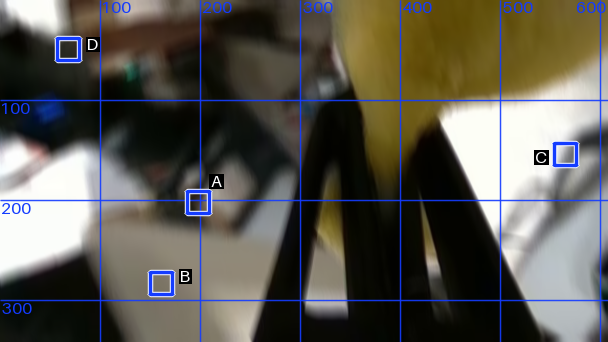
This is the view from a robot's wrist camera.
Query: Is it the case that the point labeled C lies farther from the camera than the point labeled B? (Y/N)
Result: Y
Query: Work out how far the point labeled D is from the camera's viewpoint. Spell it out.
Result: fifty-five centimetres
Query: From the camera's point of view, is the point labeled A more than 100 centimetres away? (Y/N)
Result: N
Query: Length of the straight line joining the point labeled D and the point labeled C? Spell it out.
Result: eighty centimetres
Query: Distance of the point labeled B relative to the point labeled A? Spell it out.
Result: thirty-three centimetres
